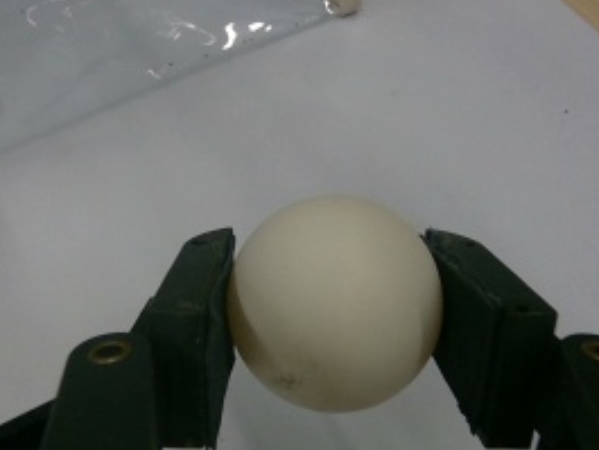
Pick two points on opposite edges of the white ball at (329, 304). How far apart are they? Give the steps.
Real size ≈ 3.4 cm
Edge pixels: (229, 304), (439, 304)
Size in pixels = 439 − 229 = 210 px
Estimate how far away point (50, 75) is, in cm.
19.8
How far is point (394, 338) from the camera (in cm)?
7.1
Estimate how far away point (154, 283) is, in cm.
16.3
